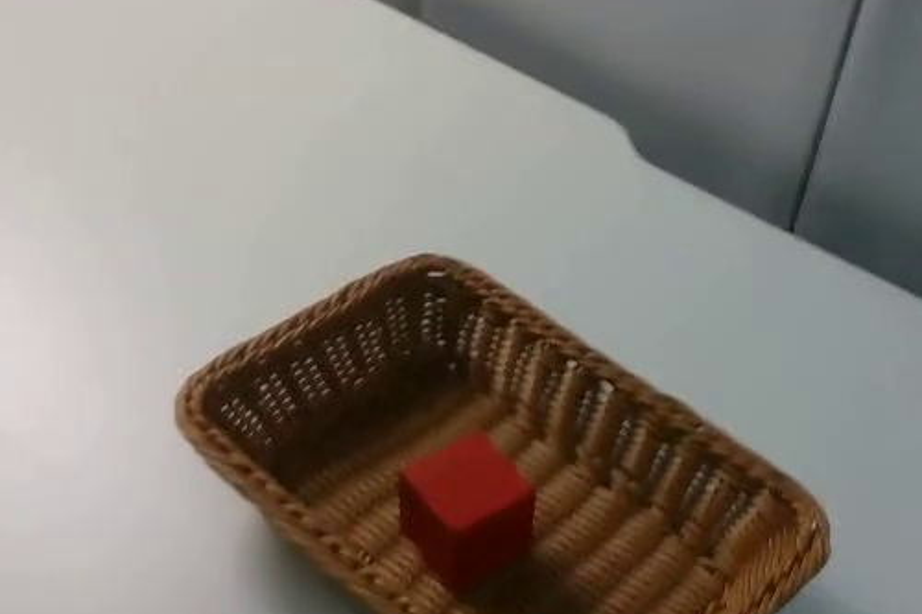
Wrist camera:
Checking: how far is the cube near 467,509 from my camera right now (centimeters)? -> ~53.4 centimetres.
Let me know the depth of the basket near 795,533. Use centimeters. -> ~51.9 centimetres.
For a two-finger grasp, how wide is the cube near 467,509 (centimeters)? -> ~6.7 centimetres.
